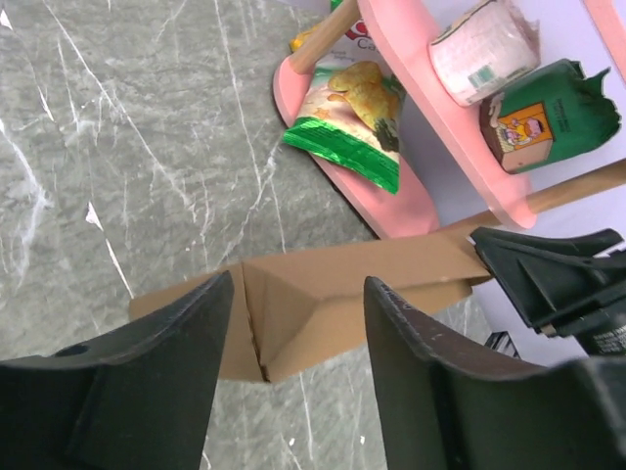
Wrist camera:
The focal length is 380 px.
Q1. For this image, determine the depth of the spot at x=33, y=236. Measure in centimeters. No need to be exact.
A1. 30 centimetres.

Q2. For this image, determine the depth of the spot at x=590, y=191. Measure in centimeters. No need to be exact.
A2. 49 centimetres.

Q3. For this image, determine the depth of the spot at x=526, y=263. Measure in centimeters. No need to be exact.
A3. 31 centimetres.

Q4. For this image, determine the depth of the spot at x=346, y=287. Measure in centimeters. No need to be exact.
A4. 21 centimetres.

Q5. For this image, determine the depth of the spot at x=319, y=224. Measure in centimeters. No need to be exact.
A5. 53 centimetres.

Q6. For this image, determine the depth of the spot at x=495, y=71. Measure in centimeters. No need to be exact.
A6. 43 centimetres.

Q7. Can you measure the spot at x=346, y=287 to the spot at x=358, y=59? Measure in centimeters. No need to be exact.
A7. About 43 centimetres.

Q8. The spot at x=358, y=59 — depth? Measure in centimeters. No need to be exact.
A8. Maybe 53 centimetres.

